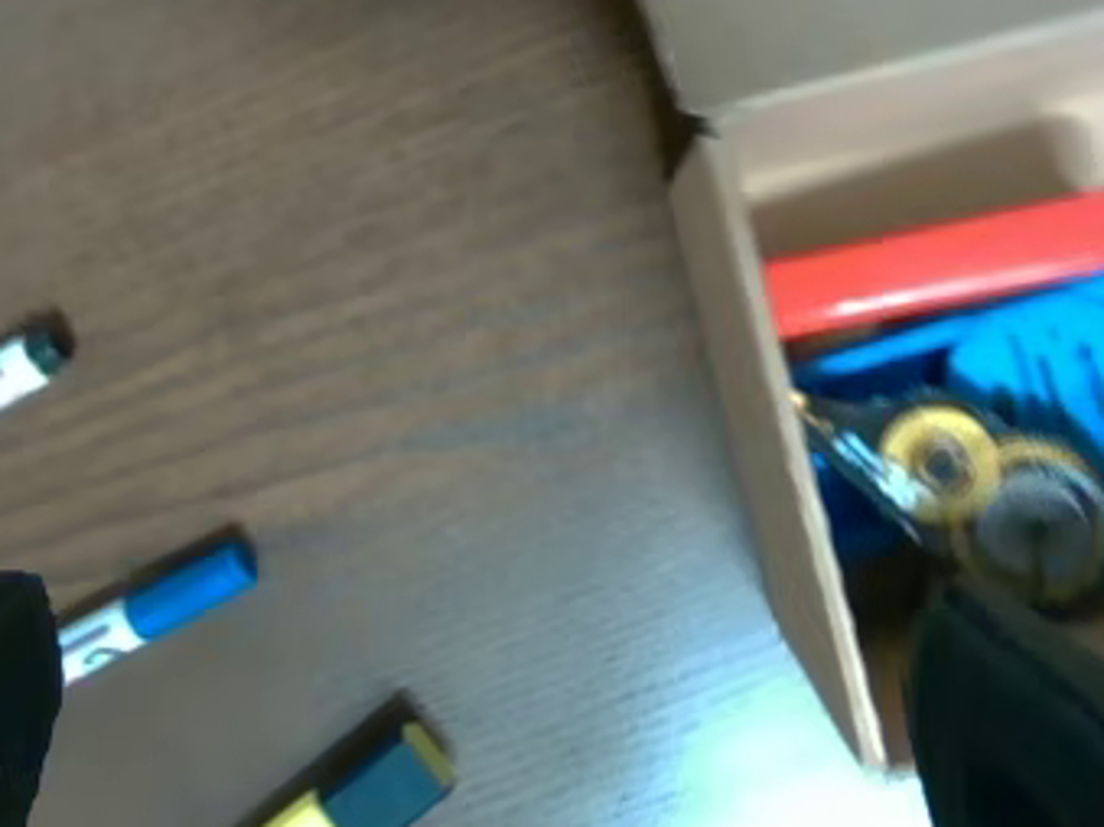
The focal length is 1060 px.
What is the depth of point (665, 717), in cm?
30.8
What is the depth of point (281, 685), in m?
0.319
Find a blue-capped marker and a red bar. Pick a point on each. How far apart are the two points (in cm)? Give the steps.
Blue-capped marker: pixel (216, 577), depth: about 31.1 cm
Red bar: pixel (998, 255), depth: about 27.3 cm
Difference across the image: about 23.2 cm
Depth difference = 31.1 - 27.3 = 3.8 cm
Straight-line distance = sqrt(difference across the image^2 + depth difference^2) = sqrt(23.2^2 + 3.8^2) = 23.5 cm
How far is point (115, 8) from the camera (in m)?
0.336
